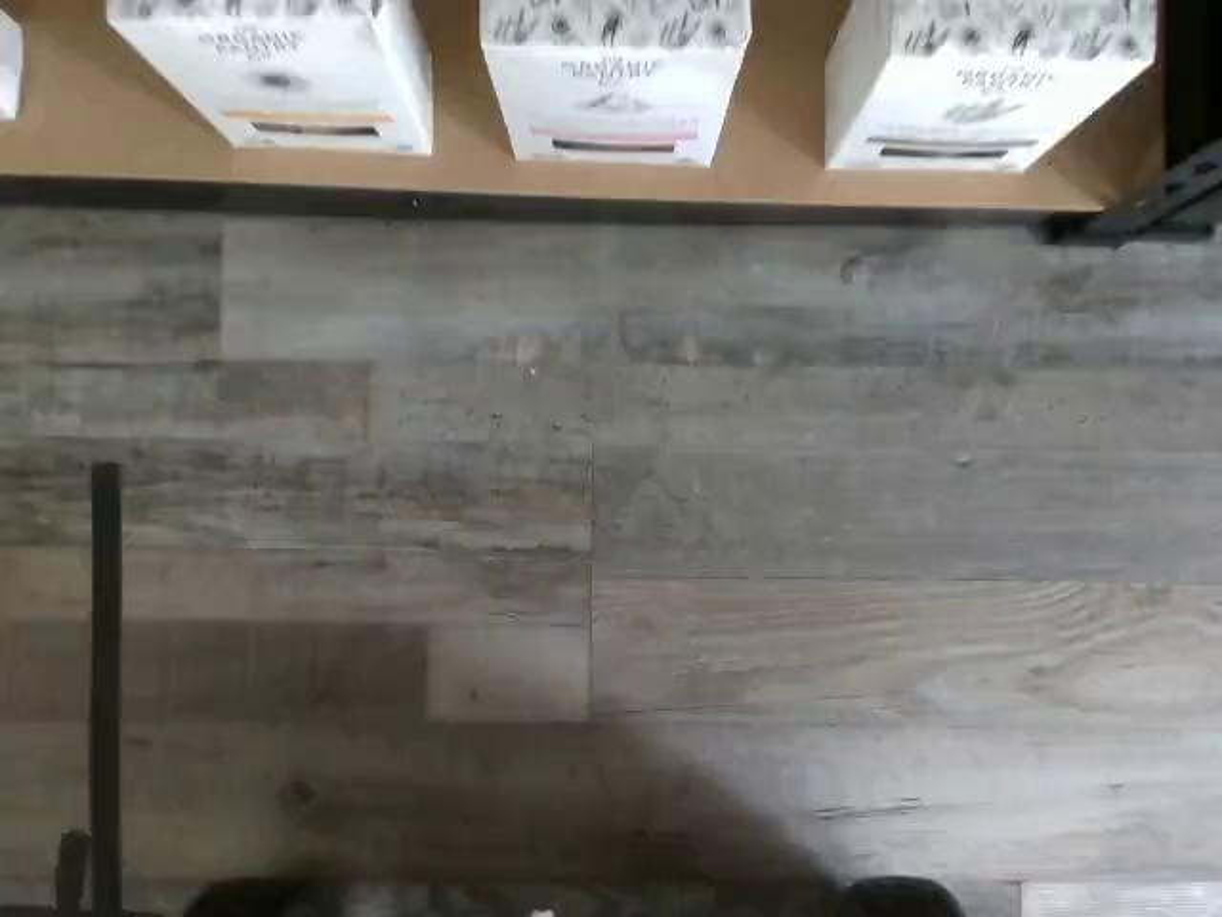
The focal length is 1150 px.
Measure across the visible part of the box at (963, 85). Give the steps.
Real span ≈ 16.7 cm
Endpoints: (827, 85), (1125, 85)
Span in pixels = 1125 − 827 = 298 px
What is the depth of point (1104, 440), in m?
0.771
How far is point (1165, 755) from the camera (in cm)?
76.3
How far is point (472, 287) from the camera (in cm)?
77.1
